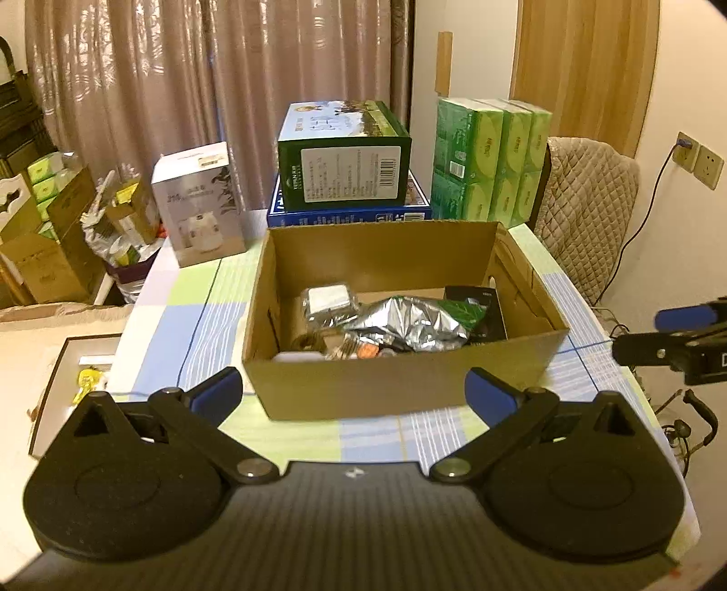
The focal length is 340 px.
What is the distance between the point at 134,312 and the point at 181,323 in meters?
0.102

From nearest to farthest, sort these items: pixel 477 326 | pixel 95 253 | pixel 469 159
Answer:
pixel 477 326 → pixel 469 159 → pixel 95 253

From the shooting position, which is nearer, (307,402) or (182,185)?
(307,402)

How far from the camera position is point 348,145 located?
1.500ft

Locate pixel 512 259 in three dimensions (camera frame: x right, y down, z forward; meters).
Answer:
(0.208, -0.043, 0.425)

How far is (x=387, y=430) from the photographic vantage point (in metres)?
0.365

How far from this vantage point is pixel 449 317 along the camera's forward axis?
1.261 feet

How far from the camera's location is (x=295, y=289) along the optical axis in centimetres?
48.9

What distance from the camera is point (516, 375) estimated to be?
34.8 centimetres

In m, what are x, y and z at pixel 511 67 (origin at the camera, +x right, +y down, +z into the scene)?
(0.331, -0.479, 0.560)

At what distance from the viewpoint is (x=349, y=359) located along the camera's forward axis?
0.933 ft

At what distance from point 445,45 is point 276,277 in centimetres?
84.7

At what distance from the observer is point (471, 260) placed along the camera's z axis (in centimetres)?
49.4

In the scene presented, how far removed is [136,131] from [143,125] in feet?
0.122

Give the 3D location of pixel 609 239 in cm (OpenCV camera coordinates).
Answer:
(74.7, -15.5, 80.2)

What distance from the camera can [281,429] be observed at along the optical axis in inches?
14.24

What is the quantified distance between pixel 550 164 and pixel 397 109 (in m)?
0.812

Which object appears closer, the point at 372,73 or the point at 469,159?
the point at 469,159

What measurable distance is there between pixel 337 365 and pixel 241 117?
3.894 ft

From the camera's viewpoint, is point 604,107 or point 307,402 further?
point 604,107

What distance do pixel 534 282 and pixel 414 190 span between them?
0.301 m

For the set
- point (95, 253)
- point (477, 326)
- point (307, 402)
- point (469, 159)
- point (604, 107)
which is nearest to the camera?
point (307, 402)

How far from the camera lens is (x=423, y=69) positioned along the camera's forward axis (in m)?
0.995
